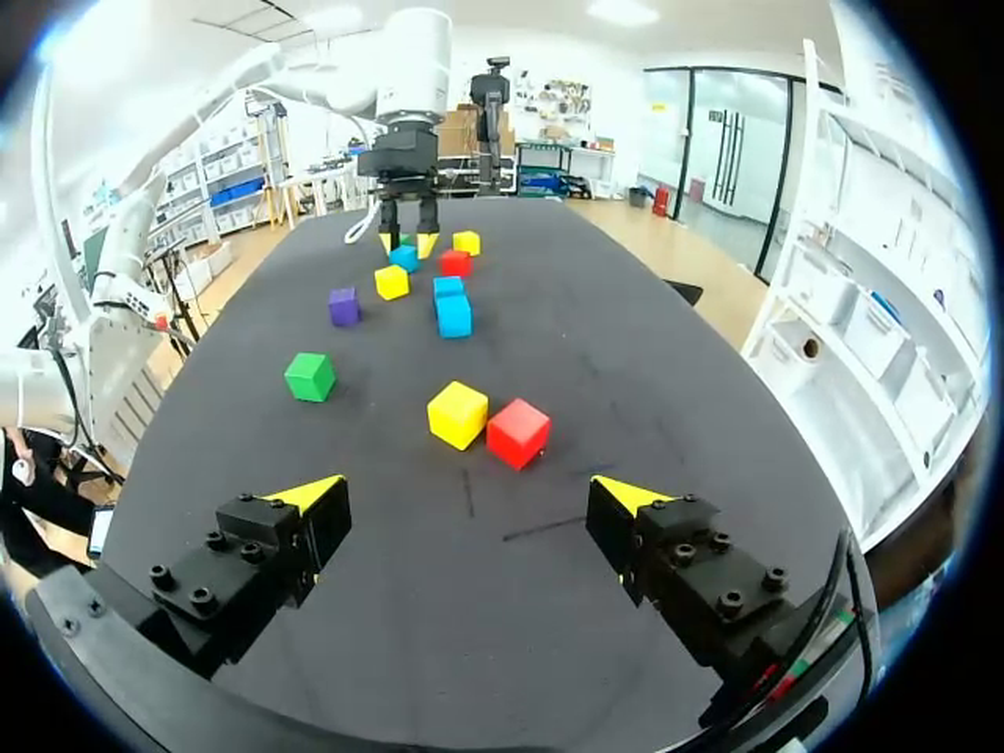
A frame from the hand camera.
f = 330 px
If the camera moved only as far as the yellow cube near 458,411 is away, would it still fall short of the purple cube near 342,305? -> Yes
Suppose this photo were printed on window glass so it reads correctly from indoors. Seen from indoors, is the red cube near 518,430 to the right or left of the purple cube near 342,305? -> Right
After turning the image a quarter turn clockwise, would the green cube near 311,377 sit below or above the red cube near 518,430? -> Above
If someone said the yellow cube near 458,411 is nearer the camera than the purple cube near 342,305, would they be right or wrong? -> Right
